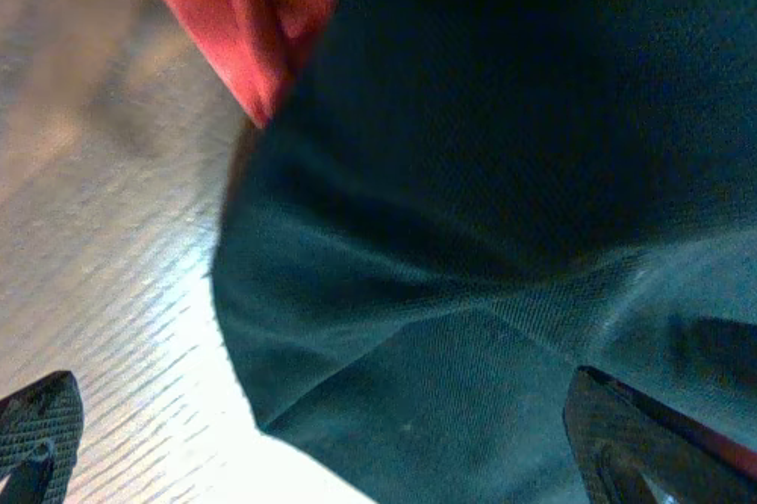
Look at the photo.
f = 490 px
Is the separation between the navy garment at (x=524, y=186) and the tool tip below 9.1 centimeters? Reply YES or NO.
YES.

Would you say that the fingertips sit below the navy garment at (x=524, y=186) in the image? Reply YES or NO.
YES.

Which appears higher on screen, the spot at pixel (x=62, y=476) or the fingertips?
The fingertips.

